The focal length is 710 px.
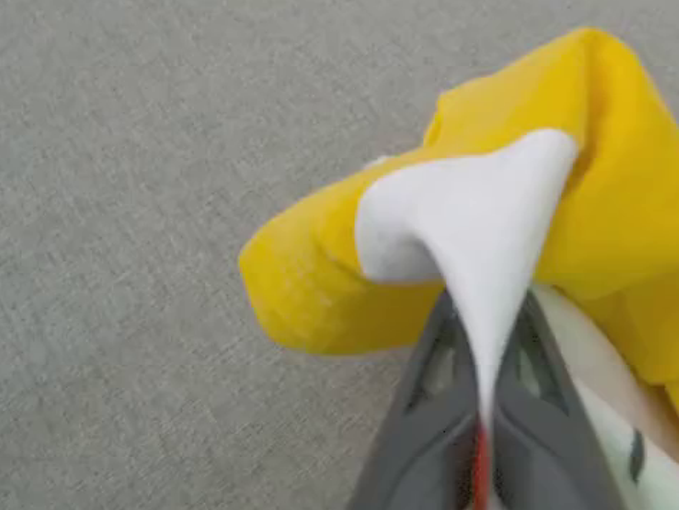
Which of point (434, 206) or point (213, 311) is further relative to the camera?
point (213, 311)

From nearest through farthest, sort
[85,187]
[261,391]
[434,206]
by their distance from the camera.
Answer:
1. [434,206]
2. [261,391]
3. [85,187]

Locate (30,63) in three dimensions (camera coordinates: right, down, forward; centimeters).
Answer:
(-12.1, -7.6, 30.7)

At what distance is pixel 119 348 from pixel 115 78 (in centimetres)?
11.6

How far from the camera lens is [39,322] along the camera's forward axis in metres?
0.245

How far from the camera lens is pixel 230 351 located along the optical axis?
22.7 centimetres

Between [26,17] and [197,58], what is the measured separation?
8.1cm

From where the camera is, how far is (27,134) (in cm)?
28.7

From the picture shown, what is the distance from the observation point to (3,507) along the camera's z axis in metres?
0.222

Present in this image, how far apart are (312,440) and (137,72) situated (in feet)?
0.548

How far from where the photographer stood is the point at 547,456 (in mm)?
71

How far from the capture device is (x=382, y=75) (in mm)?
285

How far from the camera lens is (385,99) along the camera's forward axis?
0.277 meters

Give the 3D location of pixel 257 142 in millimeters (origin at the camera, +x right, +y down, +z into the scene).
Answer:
(-29, -41, 269)

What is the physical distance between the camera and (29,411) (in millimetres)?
232

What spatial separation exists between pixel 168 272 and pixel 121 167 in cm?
5.0

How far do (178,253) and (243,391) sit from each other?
5.4 cm

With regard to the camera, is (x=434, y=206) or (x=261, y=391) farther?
(x=261, y=391)

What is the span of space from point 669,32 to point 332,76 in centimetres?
15.6

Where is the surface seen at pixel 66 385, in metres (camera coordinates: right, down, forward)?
(-0.079, 0.038, 0.233)

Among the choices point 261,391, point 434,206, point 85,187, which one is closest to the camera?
point 434,206

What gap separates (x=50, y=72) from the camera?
0.302m
